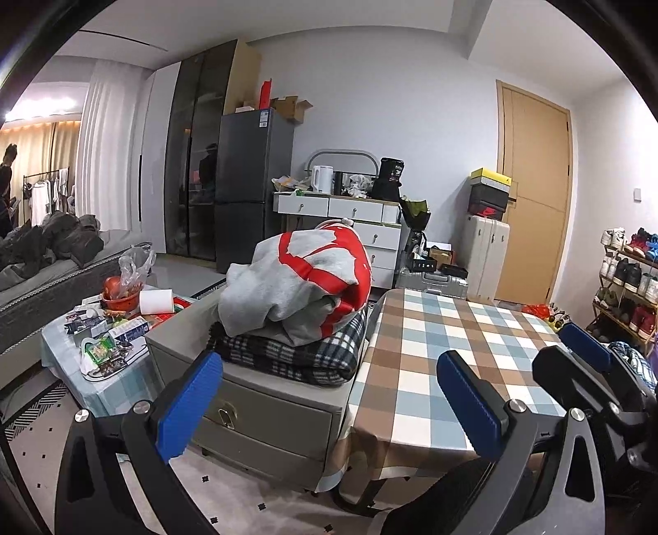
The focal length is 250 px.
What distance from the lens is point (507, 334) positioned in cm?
42.7

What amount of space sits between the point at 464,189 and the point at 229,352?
197.9 cm

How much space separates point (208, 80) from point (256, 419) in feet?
7.19

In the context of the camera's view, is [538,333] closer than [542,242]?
Yes

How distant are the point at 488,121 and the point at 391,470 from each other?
2275 mm

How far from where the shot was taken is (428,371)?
1.058ft

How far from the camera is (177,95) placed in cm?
141.0

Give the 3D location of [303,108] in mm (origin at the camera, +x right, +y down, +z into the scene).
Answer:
(-196, -1378, 1671)

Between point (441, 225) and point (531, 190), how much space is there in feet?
3.02

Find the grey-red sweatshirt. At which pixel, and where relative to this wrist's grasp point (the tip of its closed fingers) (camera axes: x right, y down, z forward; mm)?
(300, 284), offset (-22, -33, 78)

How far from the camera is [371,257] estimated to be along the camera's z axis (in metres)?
1.48

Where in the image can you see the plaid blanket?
[304, 354]

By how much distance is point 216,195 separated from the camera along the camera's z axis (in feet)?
5.07

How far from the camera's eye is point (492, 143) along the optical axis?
1.49 meters

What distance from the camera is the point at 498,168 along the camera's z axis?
1.54m

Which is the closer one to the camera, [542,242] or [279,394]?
[279,394]

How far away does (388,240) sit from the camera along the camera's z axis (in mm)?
1439

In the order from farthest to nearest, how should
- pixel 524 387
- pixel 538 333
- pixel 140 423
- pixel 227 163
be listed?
pixel 227 163, pixel 538 333, pixel 524 387, pixel 140 423

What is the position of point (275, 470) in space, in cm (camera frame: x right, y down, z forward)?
(-7.9, 28.2, 30.2)
